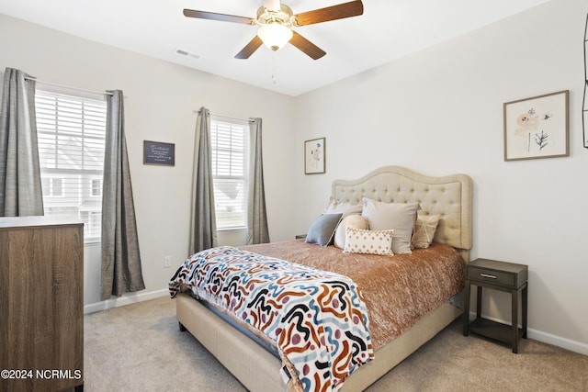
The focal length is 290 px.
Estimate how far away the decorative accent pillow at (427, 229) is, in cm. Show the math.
Edges: (429, 214), (421, 248)
Real size ≈ 33.4 cm
Size in pixels = √((429 − 421)² + (248 − 214)²) = 35 px
Distance from the camera = focal length × real size ÷ size in pixels = 290 × 33.4 ÷ 35 = 276.7 cm
